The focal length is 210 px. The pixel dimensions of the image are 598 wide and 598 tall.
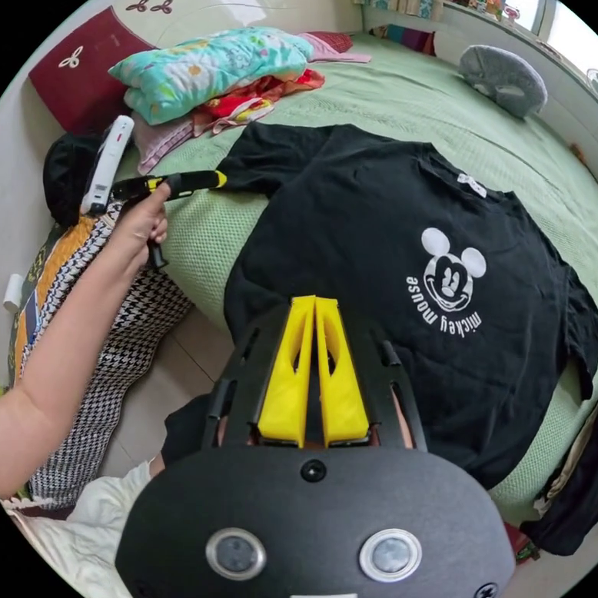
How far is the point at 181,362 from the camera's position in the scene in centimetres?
83.0

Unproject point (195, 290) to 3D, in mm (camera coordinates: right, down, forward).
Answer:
(-190, -17, 372)

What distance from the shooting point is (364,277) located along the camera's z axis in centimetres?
29.7

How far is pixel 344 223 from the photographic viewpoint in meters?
0.32

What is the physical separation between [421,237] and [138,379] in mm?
1192

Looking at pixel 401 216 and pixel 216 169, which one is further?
pixel 216 169

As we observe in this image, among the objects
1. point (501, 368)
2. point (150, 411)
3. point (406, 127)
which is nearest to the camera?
point (501, 368)

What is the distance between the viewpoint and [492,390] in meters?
0.20

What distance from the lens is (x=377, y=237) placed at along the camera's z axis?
1.006 feet

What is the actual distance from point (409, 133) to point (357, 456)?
0.57 m

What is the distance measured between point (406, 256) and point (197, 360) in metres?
0.85

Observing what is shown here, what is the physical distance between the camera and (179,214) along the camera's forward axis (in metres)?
0.39

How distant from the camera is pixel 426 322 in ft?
0.87

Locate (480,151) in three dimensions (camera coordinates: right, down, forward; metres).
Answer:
(0.437, -0.379, 0.335)

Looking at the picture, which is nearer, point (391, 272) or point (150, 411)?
point (391, 272)

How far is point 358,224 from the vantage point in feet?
1.04

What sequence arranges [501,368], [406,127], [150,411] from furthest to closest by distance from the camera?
[150,411] > [406,127] > [501,368]

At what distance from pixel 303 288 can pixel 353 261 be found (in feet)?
0.27

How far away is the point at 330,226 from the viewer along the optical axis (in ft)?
1.05

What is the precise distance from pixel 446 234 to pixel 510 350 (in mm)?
216

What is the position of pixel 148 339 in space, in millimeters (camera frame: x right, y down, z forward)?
(-626, 159, 766)

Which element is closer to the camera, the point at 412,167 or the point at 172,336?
the point at 412,167

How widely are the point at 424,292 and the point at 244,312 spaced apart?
26.8 cm
